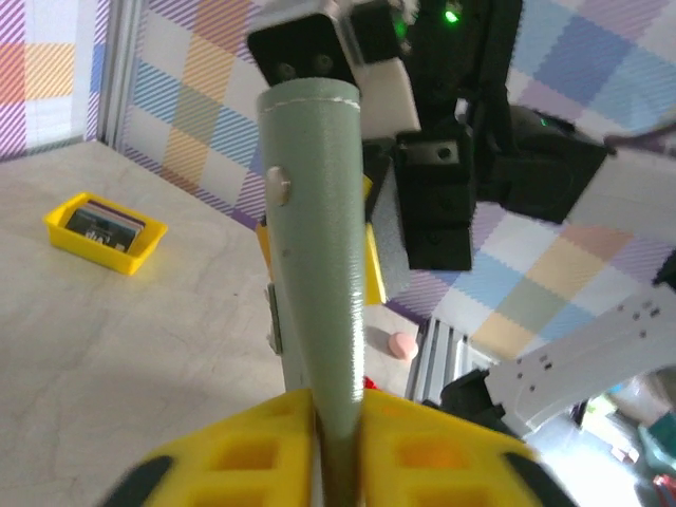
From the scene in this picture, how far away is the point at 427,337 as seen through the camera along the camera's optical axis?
0.74 meters

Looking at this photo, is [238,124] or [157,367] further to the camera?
[238,124]

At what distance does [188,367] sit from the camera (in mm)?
492

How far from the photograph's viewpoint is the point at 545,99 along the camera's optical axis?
1.940ft

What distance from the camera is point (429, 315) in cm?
79.9

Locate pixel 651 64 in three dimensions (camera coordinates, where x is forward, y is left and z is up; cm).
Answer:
(54.0, -42.0, 25.0)

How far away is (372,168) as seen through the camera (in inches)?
6.73

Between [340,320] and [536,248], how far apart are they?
0.70 meters

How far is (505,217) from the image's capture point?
68.0 cm

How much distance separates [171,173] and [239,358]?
1.584 ft

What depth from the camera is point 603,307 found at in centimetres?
69.3

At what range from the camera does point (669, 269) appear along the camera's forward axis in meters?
0.38

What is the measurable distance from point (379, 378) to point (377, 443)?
567 mm

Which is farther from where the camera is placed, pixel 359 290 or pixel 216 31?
pixel 216 31

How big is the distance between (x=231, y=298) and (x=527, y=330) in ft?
1.73

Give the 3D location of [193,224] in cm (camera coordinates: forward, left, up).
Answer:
(71.0, 23.7, 5.2)

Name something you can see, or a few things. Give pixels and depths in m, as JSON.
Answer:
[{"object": "folded card holder", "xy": [316, 254], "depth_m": 0.074}, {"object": "yellow tray", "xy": [135, 246], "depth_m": 0.582}]

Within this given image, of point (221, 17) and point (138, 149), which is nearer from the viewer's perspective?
point (221, 17)
